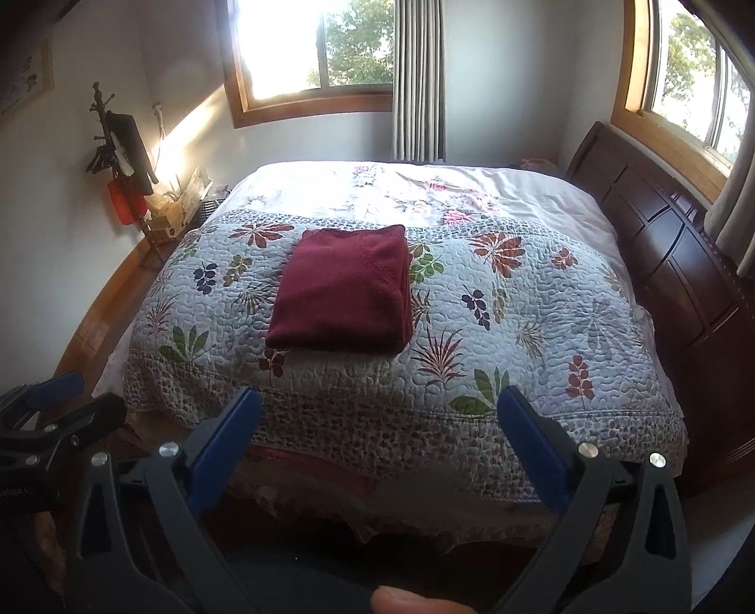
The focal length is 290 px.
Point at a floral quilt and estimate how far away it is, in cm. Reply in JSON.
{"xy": [519, 302], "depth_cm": 60.9}
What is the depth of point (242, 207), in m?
1.303
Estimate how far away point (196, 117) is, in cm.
183.5
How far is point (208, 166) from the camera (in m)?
2.213
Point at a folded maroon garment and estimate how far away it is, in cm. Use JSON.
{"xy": [342, 288], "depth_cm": 47.7}
